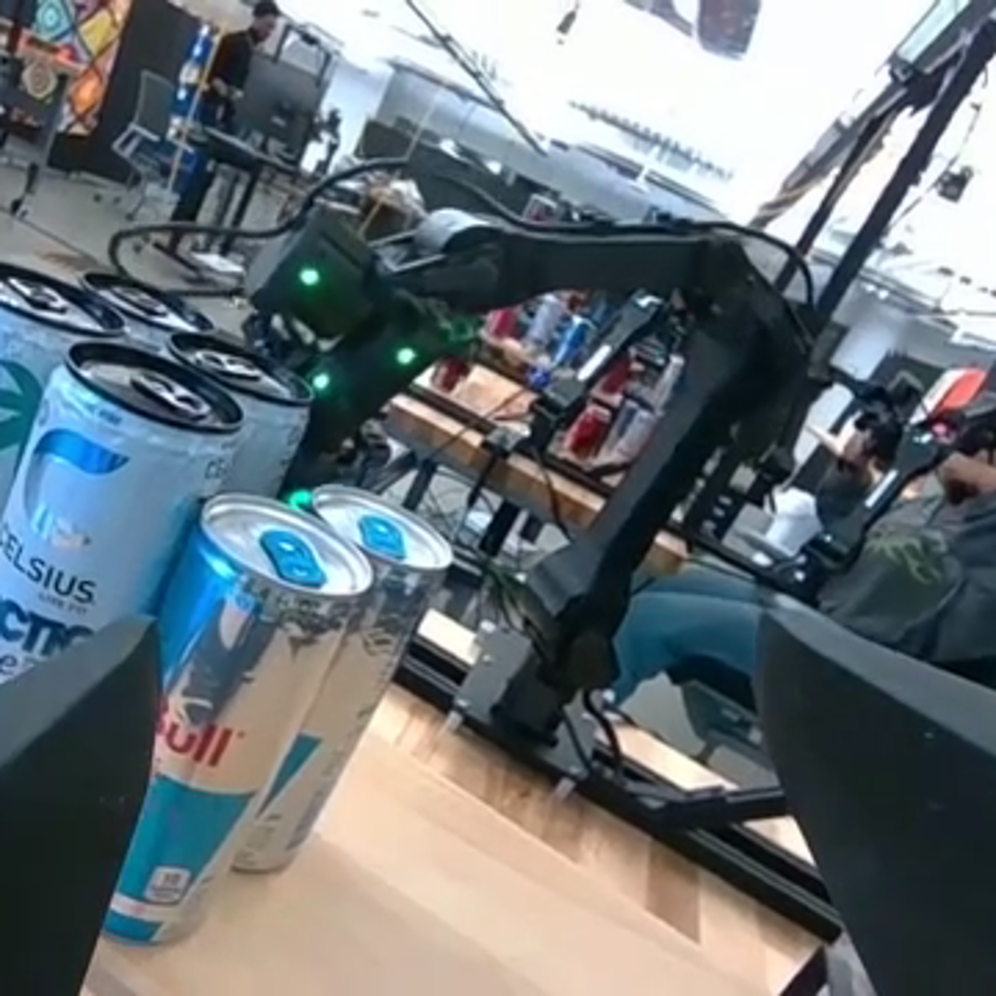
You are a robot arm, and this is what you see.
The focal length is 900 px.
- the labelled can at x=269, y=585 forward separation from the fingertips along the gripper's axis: 11.9 cm
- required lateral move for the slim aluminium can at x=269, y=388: left
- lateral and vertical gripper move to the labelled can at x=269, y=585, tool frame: 3.7 cm to the left; 4.5 cm down
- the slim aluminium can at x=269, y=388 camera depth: 30.6 cm
